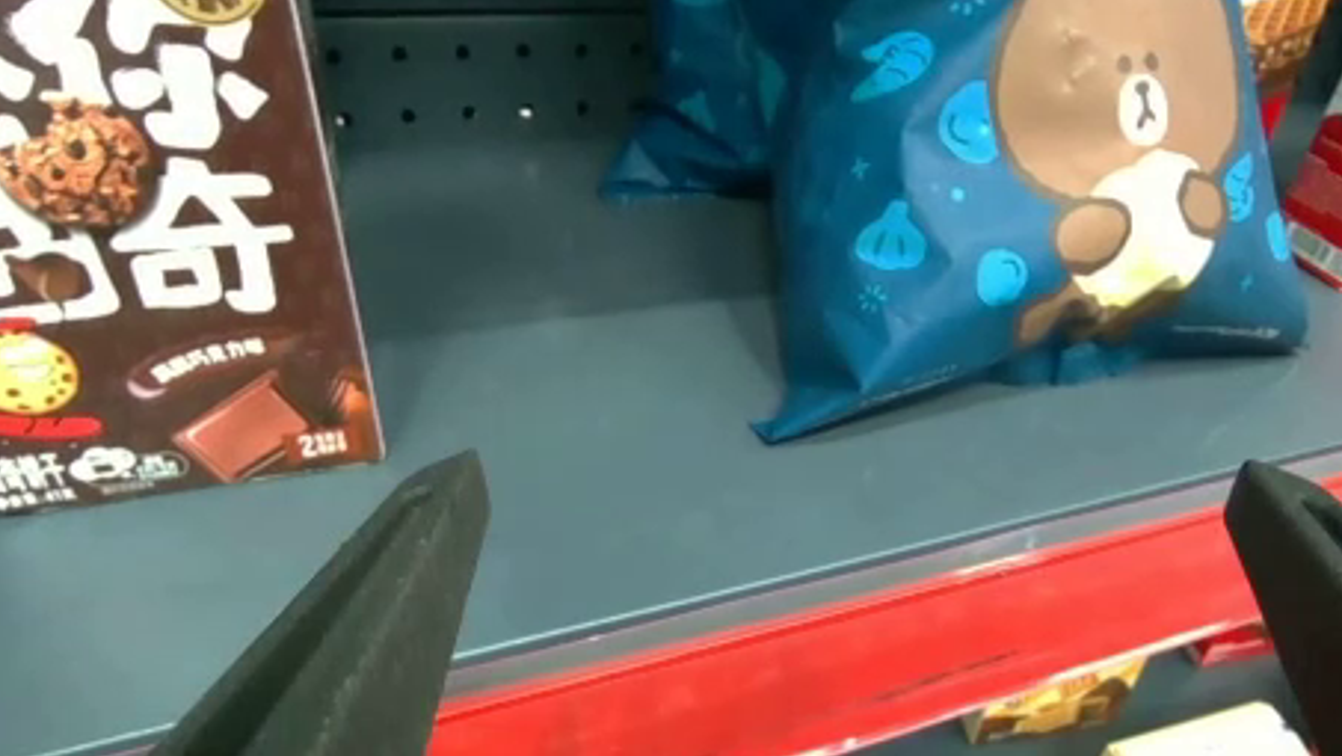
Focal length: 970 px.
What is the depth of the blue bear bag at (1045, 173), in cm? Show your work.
True size ~ 14.6 cm
Edge pixels: (776, 222), (1263, 135)
Size in the image = sqrt((1263 - 776)**2 + (222 - 135)**2) = 495 px
Depth = focal length * true size / size in the image = 970 * 14.6 / 495 = 28.6 cm
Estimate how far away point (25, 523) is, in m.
0.22
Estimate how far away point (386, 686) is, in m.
0.09
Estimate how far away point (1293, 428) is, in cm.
30.1
